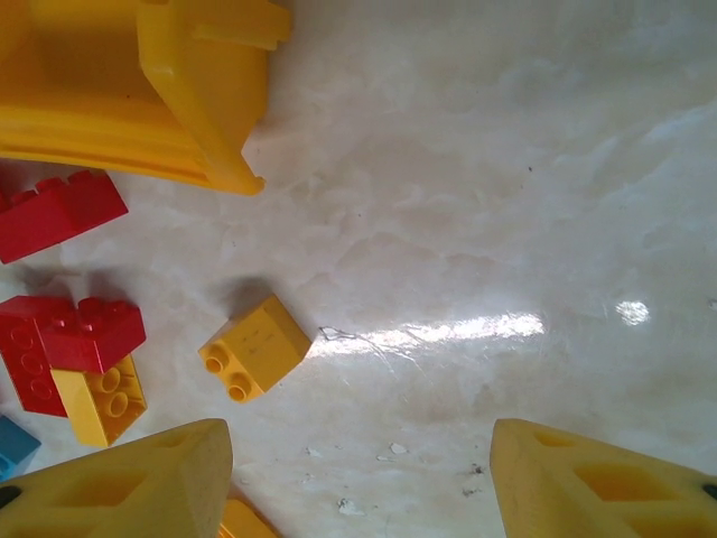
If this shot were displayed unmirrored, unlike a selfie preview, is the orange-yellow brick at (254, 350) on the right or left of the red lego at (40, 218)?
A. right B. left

A

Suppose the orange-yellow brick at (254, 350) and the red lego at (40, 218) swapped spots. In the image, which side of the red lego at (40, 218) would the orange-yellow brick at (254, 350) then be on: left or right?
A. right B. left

B

